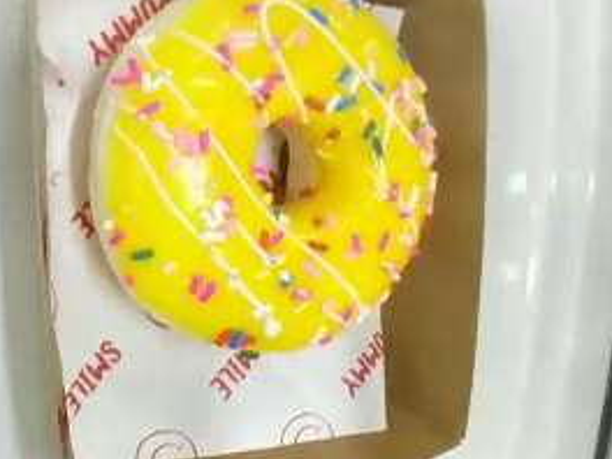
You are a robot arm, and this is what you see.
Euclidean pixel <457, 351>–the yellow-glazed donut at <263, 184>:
9 cm
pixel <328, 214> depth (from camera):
21 cm
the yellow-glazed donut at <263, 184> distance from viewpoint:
20 cm
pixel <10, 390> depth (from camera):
20 cm
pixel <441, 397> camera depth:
25 cm
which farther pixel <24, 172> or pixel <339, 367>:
pixel <339, 367>
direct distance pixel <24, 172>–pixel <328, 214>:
7 cm
